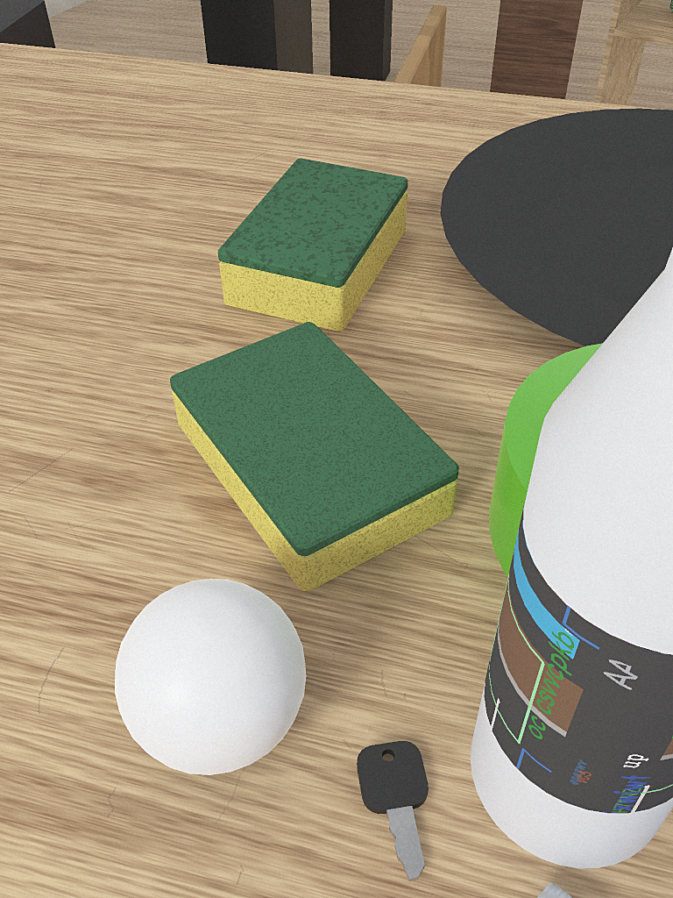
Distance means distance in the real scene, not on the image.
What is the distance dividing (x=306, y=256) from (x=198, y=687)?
23.6 centimetres

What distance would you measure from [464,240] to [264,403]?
0.167 metres

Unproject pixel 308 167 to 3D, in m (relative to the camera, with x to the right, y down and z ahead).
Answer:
(-0.015, -0.152, 0.469)

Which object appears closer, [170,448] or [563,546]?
[563,546]

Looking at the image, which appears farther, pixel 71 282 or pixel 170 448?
pixel 71 282

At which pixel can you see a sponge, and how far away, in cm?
(315, 243), 41.7 cm

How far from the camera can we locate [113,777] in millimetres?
269

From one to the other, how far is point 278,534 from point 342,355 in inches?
3.64

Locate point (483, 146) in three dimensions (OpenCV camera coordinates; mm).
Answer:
(88, -181, 518)

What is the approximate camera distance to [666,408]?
5.61 inches

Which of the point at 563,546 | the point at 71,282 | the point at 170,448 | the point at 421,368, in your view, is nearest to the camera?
the point at 563,546

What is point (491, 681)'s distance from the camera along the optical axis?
23.1 centimetres

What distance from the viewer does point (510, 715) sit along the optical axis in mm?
219

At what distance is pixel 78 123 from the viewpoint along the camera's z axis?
581 millimetres

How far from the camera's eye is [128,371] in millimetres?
403

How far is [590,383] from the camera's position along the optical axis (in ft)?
0.524

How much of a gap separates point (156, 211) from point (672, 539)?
1.366 ft

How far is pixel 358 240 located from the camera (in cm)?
41.8
